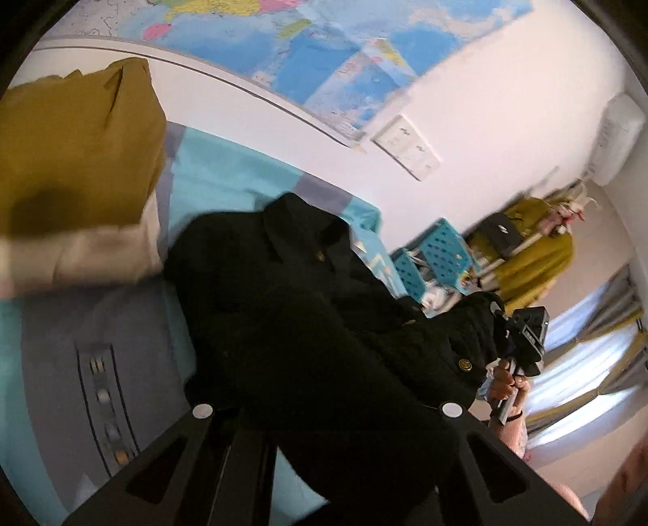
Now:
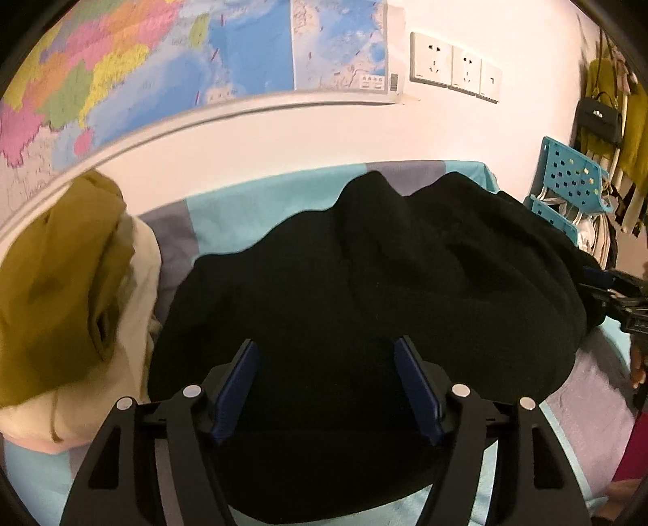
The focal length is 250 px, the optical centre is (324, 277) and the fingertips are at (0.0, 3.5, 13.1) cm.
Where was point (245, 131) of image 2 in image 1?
[255, 111]
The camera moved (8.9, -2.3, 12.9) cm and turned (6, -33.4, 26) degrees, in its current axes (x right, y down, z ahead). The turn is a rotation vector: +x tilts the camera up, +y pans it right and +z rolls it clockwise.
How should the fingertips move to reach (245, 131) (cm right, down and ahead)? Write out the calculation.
In image 1: (255, 111)
Lens distortion: too large to triangulate
Depth: about 25.4 cm
Right of the camera: about -9.5 cm
Down from the camera: about -17.7 cm
From the fingertips = (right, down, depth) - fingertips = (-9.5, -17.7, 25.4) - (0.0, 3.5, 13.1) = (-9.5, -21.2, 12.3) cm
If I closed now, would that point be between the fingertips? no
